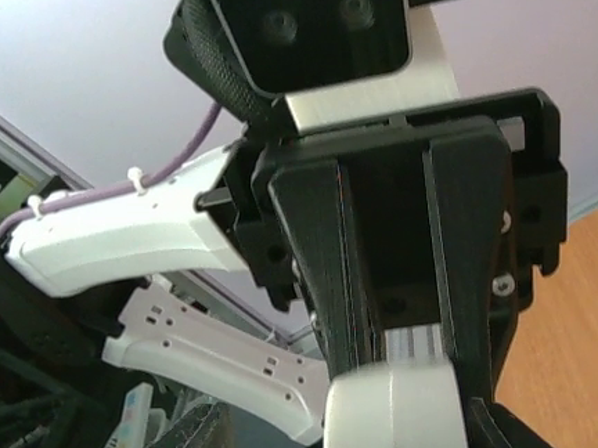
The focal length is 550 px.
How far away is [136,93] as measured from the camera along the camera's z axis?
2.171ft

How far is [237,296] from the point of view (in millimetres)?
857

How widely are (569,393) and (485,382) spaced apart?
451mm

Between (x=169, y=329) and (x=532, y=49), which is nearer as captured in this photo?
(x=169, y=329)

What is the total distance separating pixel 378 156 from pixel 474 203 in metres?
0.032

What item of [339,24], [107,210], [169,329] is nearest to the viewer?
[339,24]

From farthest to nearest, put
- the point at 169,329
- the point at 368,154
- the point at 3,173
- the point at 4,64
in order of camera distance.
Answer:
the point at 3,173
the point at 4,64
the point at 169,329
the point at 368,154

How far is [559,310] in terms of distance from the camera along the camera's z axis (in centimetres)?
54.6

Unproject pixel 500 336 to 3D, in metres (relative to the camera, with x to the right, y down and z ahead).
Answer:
(0.056, 0.031, 0.147)

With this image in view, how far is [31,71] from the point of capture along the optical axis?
26.00 inches

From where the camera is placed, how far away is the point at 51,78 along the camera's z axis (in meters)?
0.662

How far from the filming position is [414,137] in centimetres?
14.6

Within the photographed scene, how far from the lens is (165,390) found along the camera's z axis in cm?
144.5

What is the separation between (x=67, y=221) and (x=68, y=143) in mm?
392

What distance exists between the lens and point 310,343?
85.4 cm

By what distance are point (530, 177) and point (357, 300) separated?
0.077m

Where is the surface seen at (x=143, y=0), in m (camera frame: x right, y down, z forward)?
(-0.163, -0.236, 0.594)

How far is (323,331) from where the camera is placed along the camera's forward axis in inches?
4.62

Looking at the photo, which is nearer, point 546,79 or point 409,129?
point 409,129

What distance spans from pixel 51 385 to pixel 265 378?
3579 mm

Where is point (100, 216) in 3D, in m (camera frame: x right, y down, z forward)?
(-0.122, -0.004, 0.346)

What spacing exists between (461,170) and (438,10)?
491 mm
